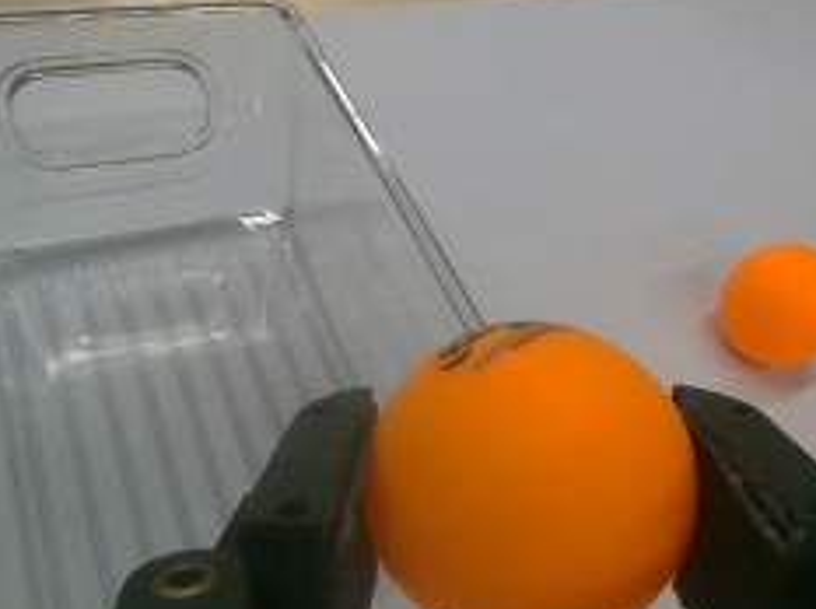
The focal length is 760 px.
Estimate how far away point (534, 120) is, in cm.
31.3
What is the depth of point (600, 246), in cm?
27.8
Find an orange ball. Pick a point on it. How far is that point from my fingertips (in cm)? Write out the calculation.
Where the fingertips would meet: pixel (513, 453), depth ≈ 11.4 cm
Orange ball: pixel (534, 460), depth ≈ 7.1 cm
Ahead = object depth - fingertip depth = 7.1 - 11.4 = -4.3 cm
Right of the fingertips ≈ -0.2 cm
Down from the fingertips ≈ -0.2 cm
Total distance = √(ahead² + right² + down²) = √((-4.3)² + (-0.2)² + (-0.2)²) = 4.3 cm
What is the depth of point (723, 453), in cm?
7.5
